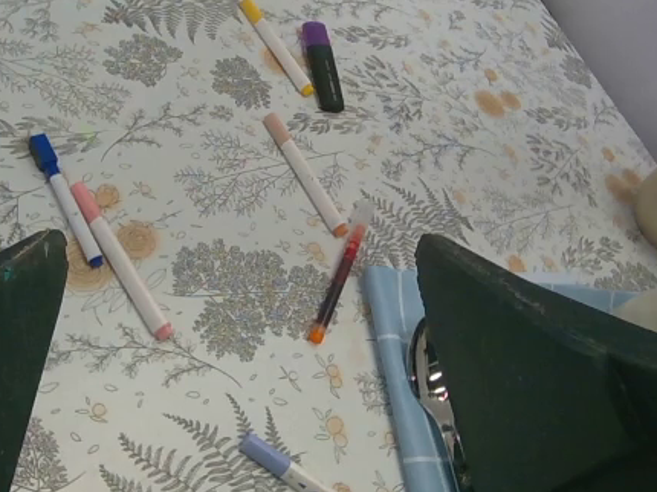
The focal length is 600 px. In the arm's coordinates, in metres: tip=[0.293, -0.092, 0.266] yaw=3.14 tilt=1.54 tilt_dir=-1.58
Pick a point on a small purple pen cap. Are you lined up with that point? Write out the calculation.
Small purple pen cap: pixel (252, 446)
Where the gripper would land, going straight down: (74, 458)
Error right in the image ≈ 0.103 m
Error up in the image ≈ 0.014 m
Image right, in the arm's axes = (cos(yaw), sin(yaw)) = (cos(3.14), sin(3.14)) = (-1.000, 0.002)
Image up, in the arm's axes = (-sin(yaw), cos(yaw)) = (-0.002, -1.000)
Move = error right · image right + error up · image up = 0.103 · (-1.000, 0.002) + 0.014 · (-0.002, -1.000) = (-0.103, -0.014) m
Goal = tip + move = (0.293, -0.092) + (-0.103, -0.014) = (0.190, -0.106) m
Length of the move = √((-0.103)² + (-0.014)²) = 0.104 m
Lined up (within 0.02 m)? 0.104 ≥ 0.02, so no
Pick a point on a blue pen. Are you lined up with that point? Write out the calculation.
Blue pen: pixel (46, 159)
Where the gripper would land, going straight down: (74, 458)
Error right in the image ≈ -0.054 m
Error up in the image ≈ 0.183 m
Image right, in the arm's axes = (cos(yaw), sin(yaw)) = (cos(3.14), sin(3.14)) = (-1.000, 0.002)
Image up, in the arm's axes = (-sin(yaw), cos(yaw)) = (-0.002, -1.000)
Move = error right · image right + error up · image up = -0.054 · (-1.000, 0.002) + 0.183 · (-0.002, -1.000) = (0.054, -0.183) m
Goal = tip + move = (0.293, -0.092) + (0.054, -0.183) = (0.347, -0.275) m
Length of the move = √(0.054² + (-0.183)²) = 0.191 m
Lined up (within 0.02 m)? 0.191 ≥ 0.02, so no
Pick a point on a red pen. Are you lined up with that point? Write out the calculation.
Red pen: pixel (361, 217)
Where the gripper would land, going straight down: (74, 458)
Error right in the image ≈ 0.201 m
Error up in the image ≈ 0.204 m
Image right, in the arm's axes = (cos(yaw), sin(yaw)) = (cos(3.14), sin(3.14)) = (-1.000, 0.002)
Image up, in the arm's axes = (-sin(yaw), cos(yaw)) = (-0.002, -1.000)
Move = error right · image right + error up · image up = 0.201 · (-1.000, 0.002) + 0.204 · (-0.002, -1.000) = (-0.201, -0.204) m
Goal = tip + move = (0.293, -0.092) + (-0.201, -0.204) = (0.092, -0.296) m
Length of the move = √((-0.201)² + (-0.204)²) = 0.286 m
Lined up (within 0.02 m)? 0.286 ≥ 0.02, so no
